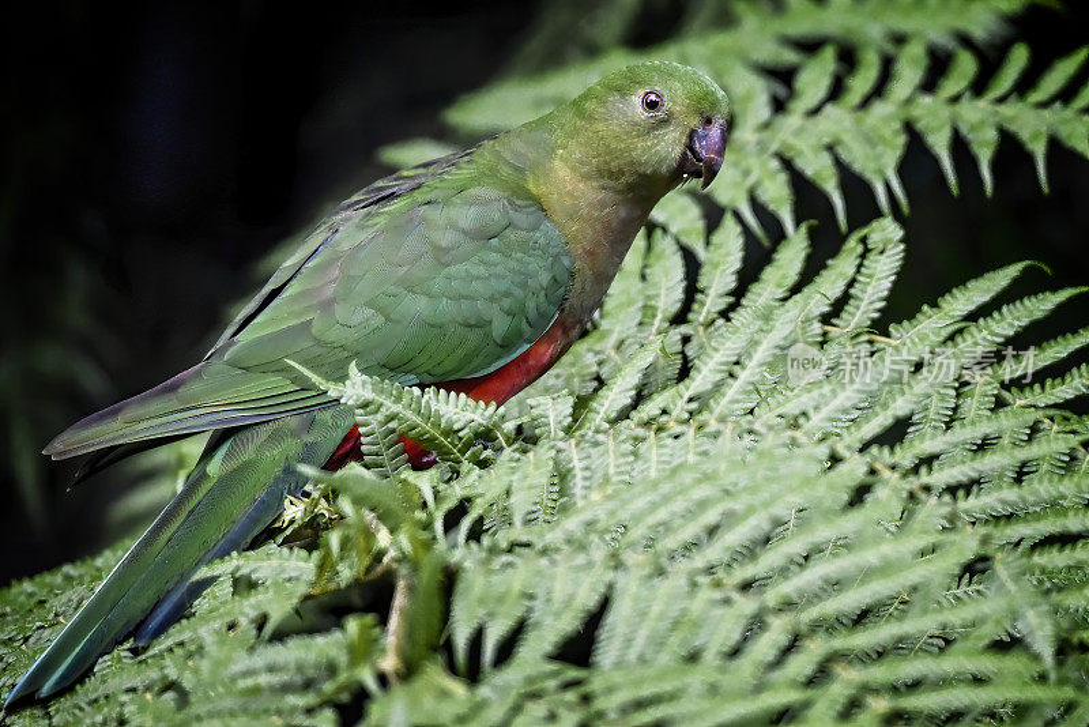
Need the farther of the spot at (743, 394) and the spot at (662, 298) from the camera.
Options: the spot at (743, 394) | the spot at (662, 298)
the spot at (662, 298)
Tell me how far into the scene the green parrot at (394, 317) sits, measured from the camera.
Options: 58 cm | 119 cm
58 cm
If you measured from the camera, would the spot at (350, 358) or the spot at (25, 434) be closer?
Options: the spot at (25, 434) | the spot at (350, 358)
the spot at (350, 358)
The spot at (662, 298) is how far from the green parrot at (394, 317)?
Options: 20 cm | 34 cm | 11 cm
11 cm
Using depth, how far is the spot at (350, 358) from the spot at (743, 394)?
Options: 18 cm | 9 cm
18 cm
